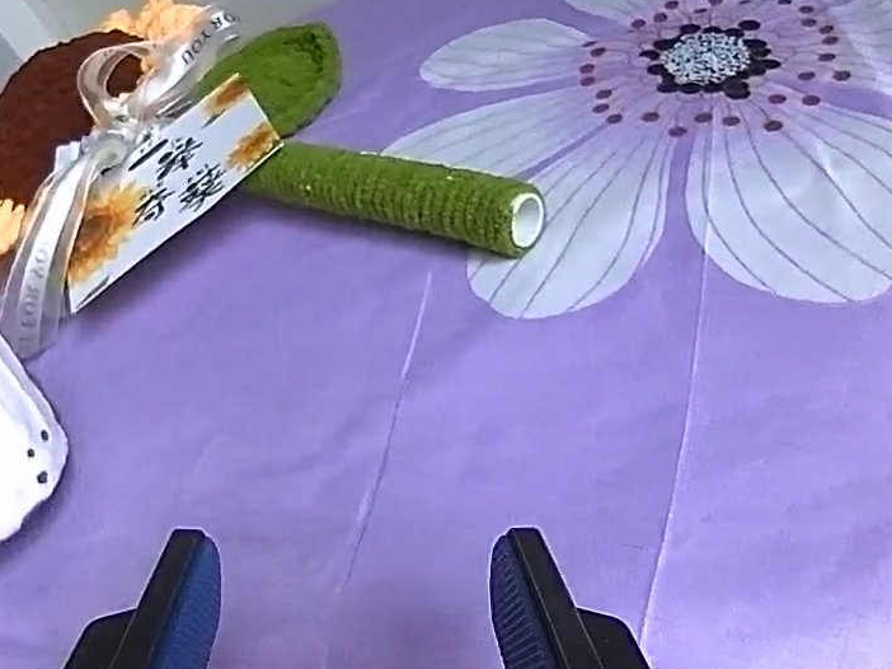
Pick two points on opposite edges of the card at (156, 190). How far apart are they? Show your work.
True size ≈ 10.4 cm
Edges: (70, 260), (259, 108)
Size in the image = √((259 - 70)² + (260 - 108)²) = 243 px
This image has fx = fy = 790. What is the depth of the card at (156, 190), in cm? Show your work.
Depth = focal length × true size / size in the image = 790 × 10.4 / 243 = 33.8 cm
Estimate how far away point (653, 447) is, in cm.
16.2
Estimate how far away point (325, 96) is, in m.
0.360
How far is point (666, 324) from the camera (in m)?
0.182
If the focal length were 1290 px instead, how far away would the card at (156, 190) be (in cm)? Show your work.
Depth = focal length × true size / size in the image = 1290 × 10.4 / 243 = 55.2 cm
